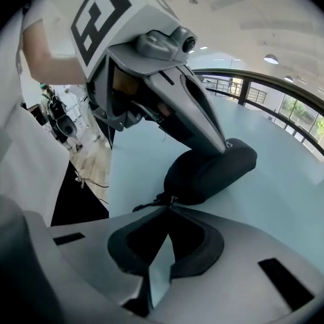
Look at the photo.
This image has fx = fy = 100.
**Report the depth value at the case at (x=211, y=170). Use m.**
From the viewpoint of this photo, the case at (x=211, y=170) is 0.11 metres away.

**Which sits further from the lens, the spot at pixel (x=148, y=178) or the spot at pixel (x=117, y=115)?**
Seen from the camera, of the spot at pixel (x=117, y=115) and the spot at pixel (x=148, y=178) the further one is the spot at pixel (x=148, y=178).

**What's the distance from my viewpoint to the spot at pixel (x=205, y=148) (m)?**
From the viewpoint of this photo, the spot at pixel (x=205, y=148) is 0.10 metres away.

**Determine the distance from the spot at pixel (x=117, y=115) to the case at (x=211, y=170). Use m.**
The spot at pixel (x=117, y=115) and the case at (x=211, y=170) sit about 0.13 metres from each other.

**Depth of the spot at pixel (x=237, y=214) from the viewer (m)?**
From the lens, the spot at pixel (x=237, y=214) is about 0.10 metres away.

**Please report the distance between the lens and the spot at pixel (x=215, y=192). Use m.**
The range from the camera to the spot at pixel (x=215, y=192) is 0.11 metres.

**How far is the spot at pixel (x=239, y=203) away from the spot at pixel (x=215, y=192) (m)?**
Measured in 3D, the distance from the spot at pixel (x=239, y=203) to the spot at pixel (x=215, y=192) is 0.05 metres.

